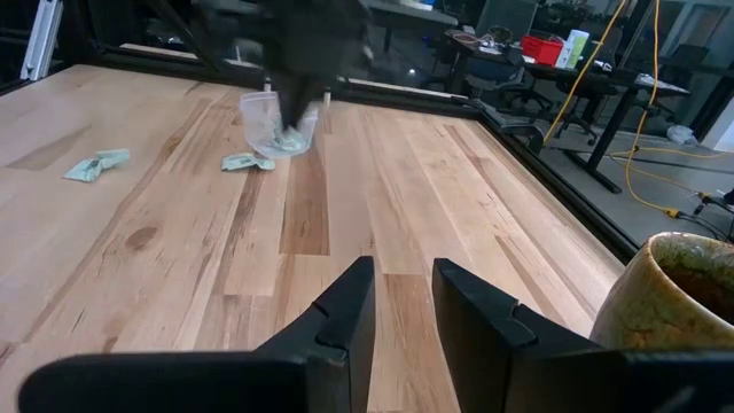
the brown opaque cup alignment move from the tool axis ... Right by 132 mm, then down by 54 mm.
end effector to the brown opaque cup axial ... 55 mm.
